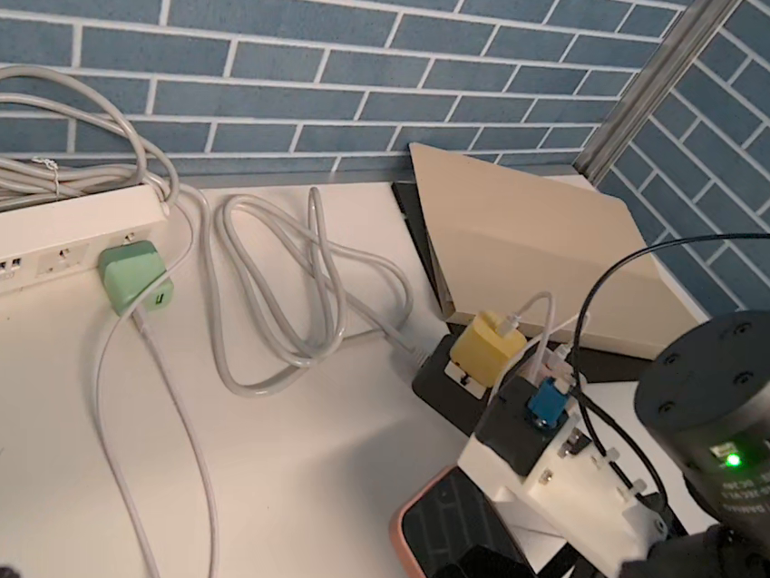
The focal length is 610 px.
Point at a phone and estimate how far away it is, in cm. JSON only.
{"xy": [469, 568], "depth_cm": 33.5}
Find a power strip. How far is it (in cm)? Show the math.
Pixel: (4, 250)
Edges: (39, 204), (56, 278)
Size in the image = √((56 − 39)² + (278 − 204)²) = 76 px
Real size ≈ 5.3 cm
Distance = focal length × real size ÷ size in the image = 610 × 5.3 ÷ 76 = 42.5 cm
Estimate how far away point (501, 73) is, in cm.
67.5
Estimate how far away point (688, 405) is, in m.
0.203
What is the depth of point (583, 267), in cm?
65.0
